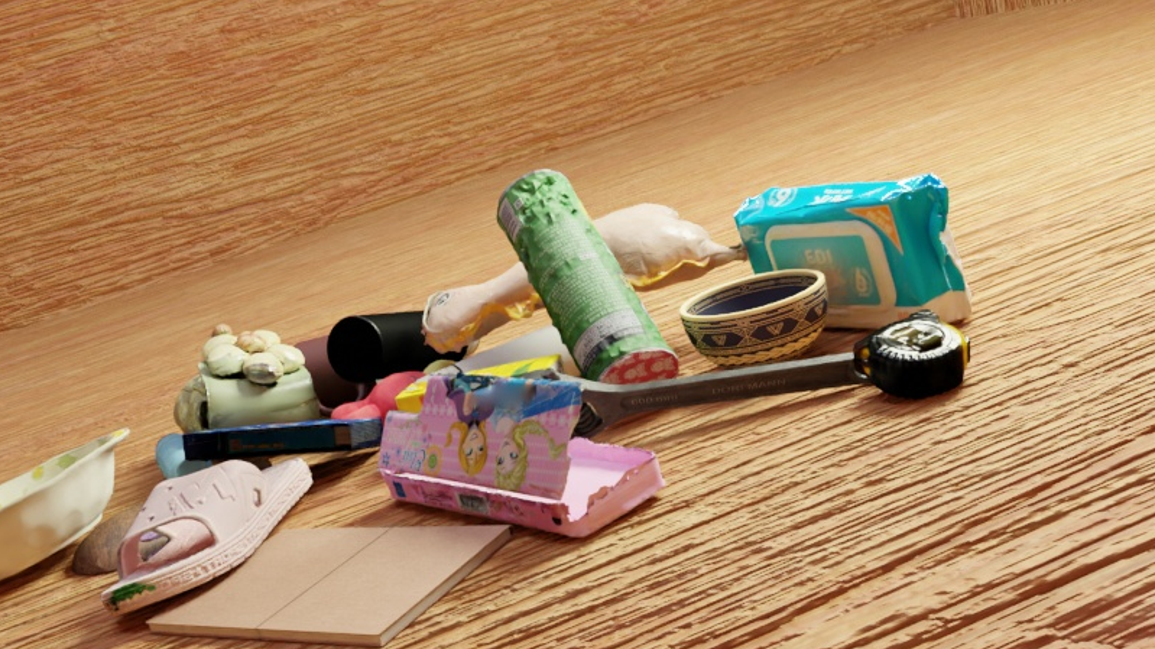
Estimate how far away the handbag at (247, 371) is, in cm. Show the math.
Edges: (173, 407), (321, 407)
Real span across the view ≈ 14.0 cm
Span in pixels = 321 - 173 = 148 px
Focal length ≈ 1330 px
Distance = focal length * real span / span in pixels = 1330 * 14.0 / 148 = 125.8 cm
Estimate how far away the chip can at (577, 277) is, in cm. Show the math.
Edges: (516, 179), (637, 382)
Real span across the view ≈ 19.1 cm
Span in pixels = sqrt((637 - 516)^2 + (382 - 179)^2) = 236 px
Distance = focal length * real span / span in pixels = 1330 * 19.1 / 236 = 107.6 cm
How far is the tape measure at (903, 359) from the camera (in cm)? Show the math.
Edges: (852, 353), (969, 353)
Real span across the view ≈ 7.8 cm
Span in pixels = 969 - 852 = 117 px
Distance = focal length * real span / span in pixels = 1330 * 7.8 / 117 = 88.7 cm
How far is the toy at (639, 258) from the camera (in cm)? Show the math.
Edges: (422, 325), (708, 231)
Real span across the view ≈ 26.2 cm
Span in pixels = sqrt((708 - 422)^2 + (325 - 231)^2) = 301 px
Distance = focal length * real span / span in pixels = 1330 * 26.2 / 301 = 115.8 cm
